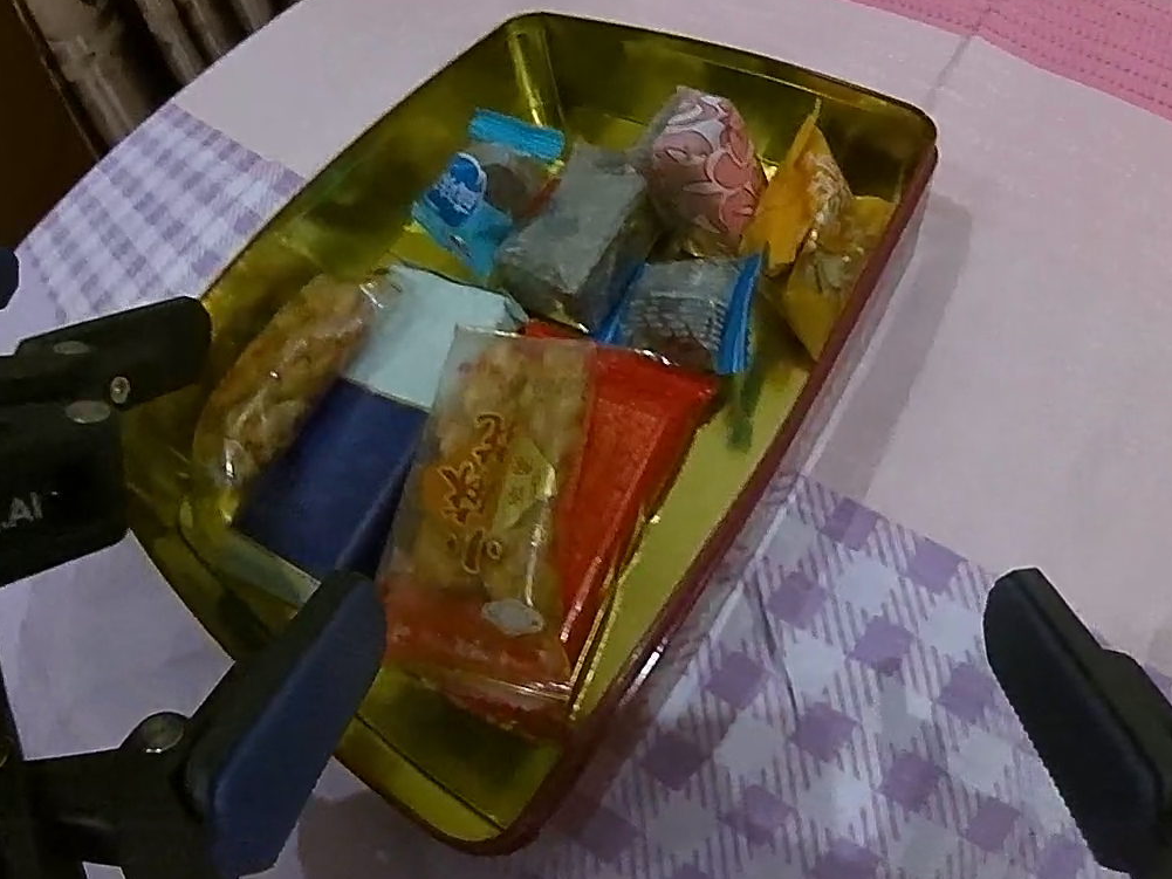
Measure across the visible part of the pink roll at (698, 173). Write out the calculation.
True size ≈ 3.6 cm
Opposite edges: (649, 194), (755, 150)
Size in the image = √((755 − 649)² + (194 − 150)²) = 115 px
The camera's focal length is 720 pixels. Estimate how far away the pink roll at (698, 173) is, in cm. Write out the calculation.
Distance from the camera = focal length × true size / size in the image = 720 × 3.6 / 115 = 22.5 cm
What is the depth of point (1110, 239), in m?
0.240
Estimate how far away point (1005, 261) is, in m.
0.237
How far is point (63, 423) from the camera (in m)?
0.068
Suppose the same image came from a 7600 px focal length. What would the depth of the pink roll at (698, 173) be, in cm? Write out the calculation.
Distance from the camera = focal length × true size / size in the image = 7600 × 3.6 / 115 = 237.9 cm
